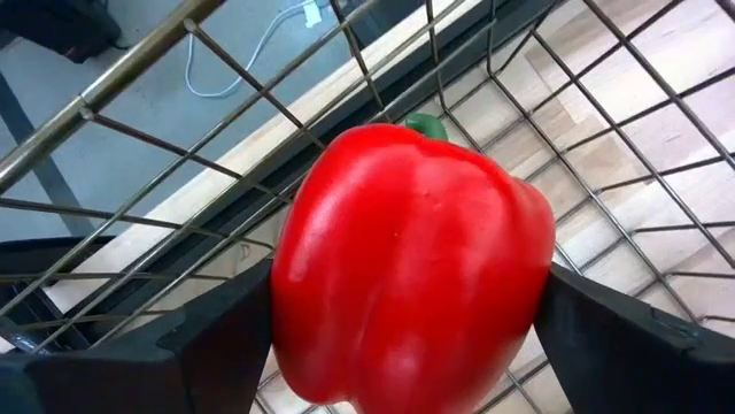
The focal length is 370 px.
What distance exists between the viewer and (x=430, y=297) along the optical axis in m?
0.08

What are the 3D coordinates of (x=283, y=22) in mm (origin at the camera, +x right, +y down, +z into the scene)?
(-250, -534, 1052)

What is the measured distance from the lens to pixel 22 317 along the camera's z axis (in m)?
0.18

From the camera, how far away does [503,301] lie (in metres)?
0.09

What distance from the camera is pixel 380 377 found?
0.09 metres

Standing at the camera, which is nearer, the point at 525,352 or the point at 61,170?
the point at 525,352

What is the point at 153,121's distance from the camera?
1.10 m

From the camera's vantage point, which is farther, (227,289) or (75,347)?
(75,347)

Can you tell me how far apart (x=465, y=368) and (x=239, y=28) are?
47.11 inches

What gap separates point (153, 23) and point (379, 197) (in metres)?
1.34

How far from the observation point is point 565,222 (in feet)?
0.60

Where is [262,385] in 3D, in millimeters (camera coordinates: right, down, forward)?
(-57, 92, 195)

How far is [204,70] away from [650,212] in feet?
3.85

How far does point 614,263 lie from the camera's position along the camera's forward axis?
0.590 ft

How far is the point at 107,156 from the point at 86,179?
0.10 m

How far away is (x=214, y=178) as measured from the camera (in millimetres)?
197

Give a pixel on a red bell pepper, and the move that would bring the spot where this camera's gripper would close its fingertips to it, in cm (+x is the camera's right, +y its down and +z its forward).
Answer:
[415, 265], offset (0.0, -0.7, -2.6)

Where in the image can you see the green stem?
(427, 127)

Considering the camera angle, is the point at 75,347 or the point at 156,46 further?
the point at 75,347
